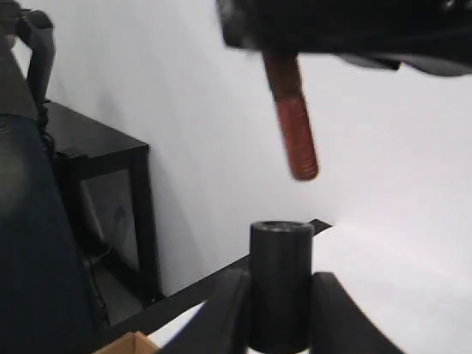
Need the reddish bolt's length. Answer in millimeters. 36
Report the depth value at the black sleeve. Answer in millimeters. 108
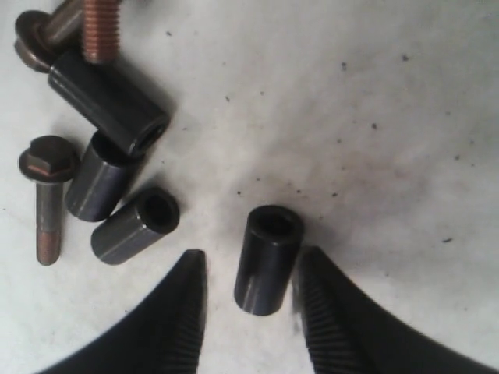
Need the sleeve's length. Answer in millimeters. 37
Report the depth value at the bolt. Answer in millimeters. 153
